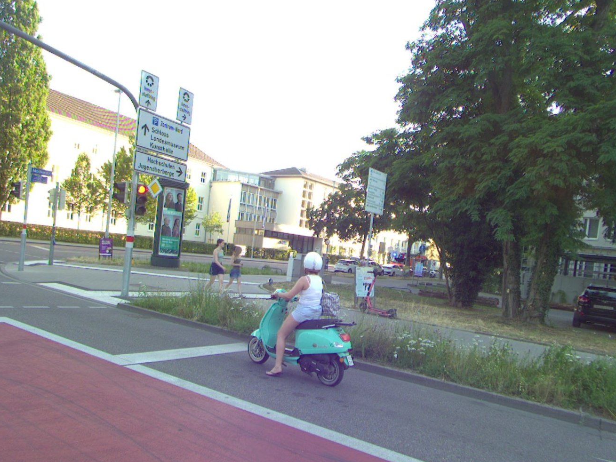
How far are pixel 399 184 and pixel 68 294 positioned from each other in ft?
41.2

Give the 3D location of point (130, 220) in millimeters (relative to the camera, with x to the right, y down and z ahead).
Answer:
(-19558, -1029, 50903)

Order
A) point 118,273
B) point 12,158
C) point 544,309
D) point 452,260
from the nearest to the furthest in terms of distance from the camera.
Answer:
point 544,309
point 118,273
point 452,260
point 12,158

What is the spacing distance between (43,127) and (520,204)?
1570 inches

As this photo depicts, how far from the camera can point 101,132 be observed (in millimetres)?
58677

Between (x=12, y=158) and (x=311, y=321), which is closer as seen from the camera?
(x=311, y=321)

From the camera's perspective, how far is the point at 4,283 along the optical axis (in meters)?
12.5

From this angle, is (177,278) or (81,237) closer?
(177,278)

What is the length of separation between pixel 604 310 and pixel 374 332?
12.6m

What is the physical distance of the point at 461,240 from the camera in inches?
775

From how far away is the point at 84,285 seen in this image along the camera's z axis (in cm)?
1388

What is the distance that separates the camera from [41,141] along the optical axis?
38834 millimetres

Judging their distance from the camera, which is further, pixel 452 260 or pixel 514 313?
pixel 452 260

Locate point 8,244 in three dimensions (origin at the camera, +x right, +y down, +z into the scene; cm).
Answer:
(-1902, 86, 2904)

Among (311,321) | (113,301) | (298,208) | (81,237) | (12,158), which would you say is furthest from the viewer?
(298,208)

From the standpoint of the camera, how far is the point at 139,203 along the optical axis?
47.5 meters

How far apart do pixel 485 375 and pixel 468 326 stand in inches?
226

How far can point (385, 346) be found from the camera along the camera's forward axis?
799cm

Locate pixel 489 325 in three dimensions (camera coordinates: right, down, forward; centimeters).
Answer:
(504, 254, 1288)

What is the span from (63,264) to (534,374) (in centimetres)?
2055

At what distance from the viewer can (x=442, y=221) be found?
2078 centimetres

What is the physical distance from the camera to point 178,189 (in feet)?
79.3

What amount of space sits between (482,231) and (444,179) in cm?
409
